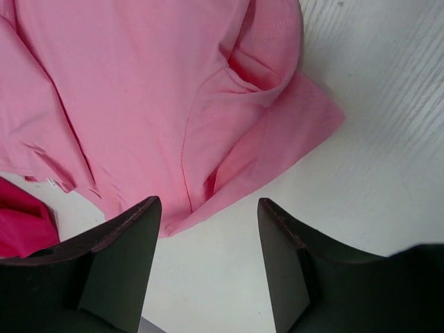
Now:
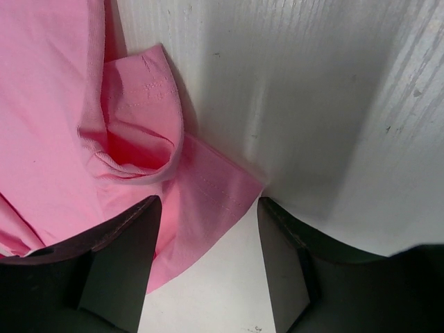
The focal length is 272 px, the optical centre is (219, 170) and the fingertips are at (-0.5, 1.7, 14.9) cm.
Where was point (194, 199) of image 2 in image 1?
[282, 126]
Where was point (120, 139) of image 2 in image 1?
[238, 65]
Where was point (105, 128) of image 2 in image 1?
[231, 52]
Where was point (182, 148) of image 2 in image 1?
[291, 77]
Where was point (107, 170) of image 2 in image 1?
[227, 83]
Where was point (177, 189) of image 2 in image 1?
[267, 119]
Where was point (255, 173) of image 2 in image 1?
[342, 107]
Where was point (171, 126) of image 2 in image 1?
[283, 60]
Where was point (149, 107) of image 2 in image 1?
[269, 41]
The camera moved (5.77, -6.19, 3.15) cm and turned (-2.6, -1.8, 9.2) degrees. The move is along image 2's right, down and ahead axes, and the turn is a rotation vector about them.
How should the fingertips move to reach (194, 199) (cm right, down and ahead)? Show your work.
Match in image 1: (282, 126)
Lens distortion: small
With the camera's turn undone = (282, 126) rotated by (2.6, 1.8, -9.2) degrees = (283, 103)
Shift in y = 103 - 199 = -96 px
Pixels from centre = 103 - 170 = -67 px
Depth = (focal length * move down - pixels from centre * move ahead) / shift = (272 * (-6.19) - (-67) * 3.15) / (-96) = (-1683.68 - (-211.05)) / (-96) = -1472.63 / (-96) = 15.3 cm
Right of the camera = (x - centre x) * depth / focal length = (194 - 219) * 15.3 / 272 = -1.4 cm
Down from the camera = (y - centre y) * depth / focal length = (199 - 170) * 15.3 / 272 = 1.6 cm
Offset = (right, down, depth) - fingertips = (-1.4, 1.6, 15.3) - (-0.5, 1.7, 14.9) = (-0.9, -0.1, 0.4) cm
Between the fingers? yes
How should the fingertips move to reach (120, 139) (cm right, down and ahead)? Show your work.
Match in image 1: (238, 65)
Lens distortion: small
With the camera's turn undone = (238, 65) rotated by (2.6, 1.8, -9.2) degrees = (229, 48)
Shift in x = 229 - 120 = 109 px
Pixels from centre = 229 - 219 = 10 px
Depth = (focal length * move right - pixels from centre * move ahead) / shift = (272 * 5.77 - 10 * 3.15) / 109 = (1569.44 - 31.5) / 109 = 1537.94 / 109 = 14.1 cm
Right of the camera = (x - centre x) * depth / focal length = (120 - 219) * 14.1 / 272 = -5.1 cm
Down from the camera = (y - centre y) * depth / focal length = (139 - 170) * 14.1 / 272 = -1.6 cm
Offset = (right, down, depth) - fingertips = (-5.1, -1.6, 14.1) - (-0.5, 1.7, 14.9) = (-4.6, -3.3, -0.8) cm
Between the fingers? no
